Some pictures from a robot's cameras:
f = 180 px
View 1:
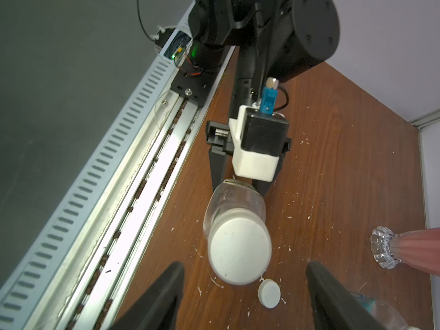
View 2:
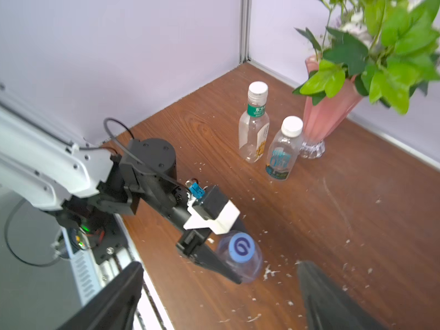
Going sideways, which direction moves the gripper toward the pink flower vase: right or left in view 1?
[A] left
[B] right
B
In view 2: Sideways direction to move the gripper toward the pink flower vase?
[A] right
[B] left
A
